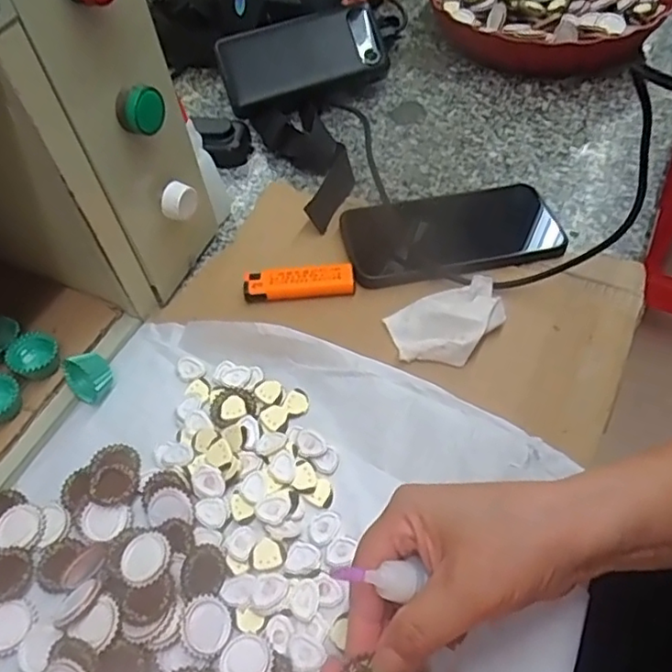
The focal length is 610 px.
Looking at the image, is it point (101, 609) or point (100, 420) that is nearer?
point (101, 609)

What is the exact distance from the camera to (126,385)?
40.3cm

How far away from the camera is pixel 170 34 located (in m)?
0.640

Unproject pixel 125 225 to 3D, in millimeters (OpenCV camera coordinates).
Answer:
(-135, -71, 388)

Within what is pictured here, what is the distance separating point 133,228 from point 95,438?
13.7cm

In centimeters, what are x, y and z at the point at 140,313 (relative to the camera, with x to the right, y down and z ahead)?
(-14.1, -1.7, 43.5)

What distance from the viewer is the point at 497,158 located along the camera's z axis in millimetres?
536

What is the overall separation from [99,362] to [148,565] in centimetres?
13.8

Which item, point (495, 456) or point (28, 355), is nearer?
point (495, 456)

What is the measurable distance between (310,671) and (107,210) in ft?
0.924

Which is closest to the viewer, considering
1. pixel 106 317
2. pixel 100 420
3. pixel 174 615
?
pixel 174 615

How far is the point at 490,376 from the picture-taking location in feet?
1.290

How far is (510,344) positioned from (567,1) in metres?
0.398

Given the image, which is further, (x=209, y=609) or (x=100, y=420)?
(x=100, y=420)

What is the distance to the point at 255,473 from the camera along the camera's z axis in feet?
1.162

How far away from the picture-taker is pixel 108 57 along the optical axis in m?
0.334

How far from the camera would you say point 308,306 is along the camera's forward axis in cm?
43.8

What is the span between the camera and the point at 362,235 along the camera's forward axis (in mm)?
463

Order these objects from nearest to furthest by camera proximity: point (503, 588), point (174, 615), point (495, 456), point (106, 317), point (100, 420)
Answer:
point (503, 588) → point (174, 615) → point (495, 456) → point (100, 420) → point (106, 317)

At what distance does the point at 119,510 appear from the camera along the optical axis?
0.344m

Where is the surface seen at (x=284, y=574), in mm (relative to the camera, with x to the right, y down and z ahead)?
(-27, 126, 322)

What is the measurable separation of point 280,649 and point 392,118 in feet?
1.534

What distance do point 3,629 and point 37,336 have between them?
0.590 ft
